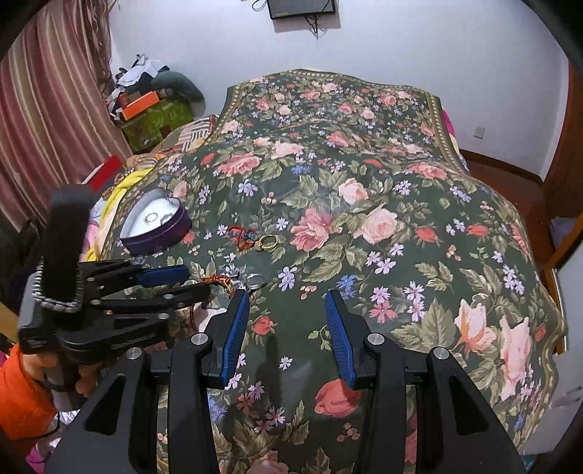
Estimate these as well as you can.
<question>camera to the spot at pixel 335,381 distance pls
Roughly is fine.</question>
<answer>Its depth is about 11cm.</answer>
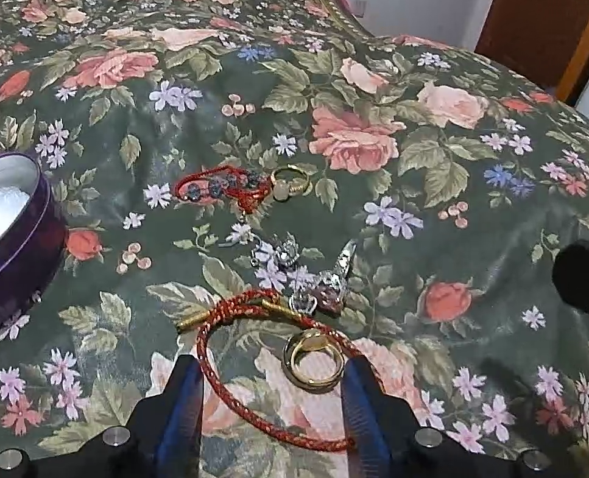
<question>camera to the spot at pixel 527,72 distance pls
Roughly is fine.</question>
<answer>Its depth is about 154cm.</answer>
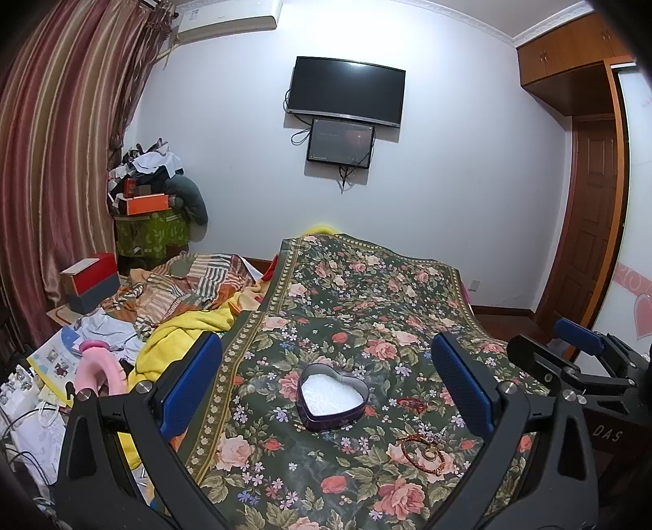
<question>camera to the spot at pixel 340,473 distance pls
Roughly is fine.</question>
<answer>Its depth is about 21cm.</answer>
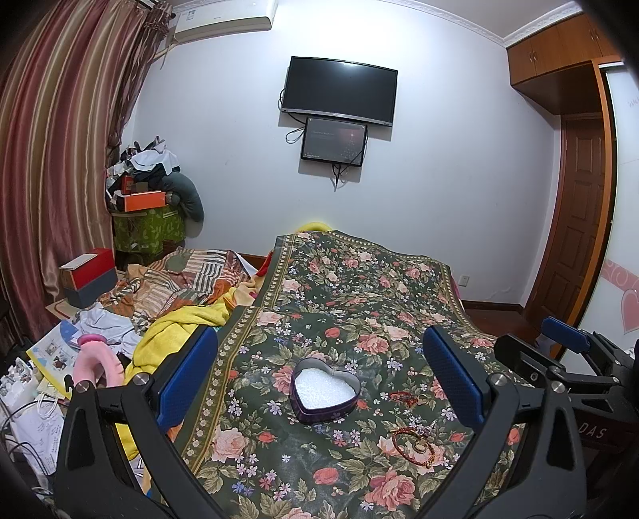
<question>camera to the spot at pixel 190,178 distance pls
Roughly is fine.</question>
<answer>Its depth is about 158cm.</answer>
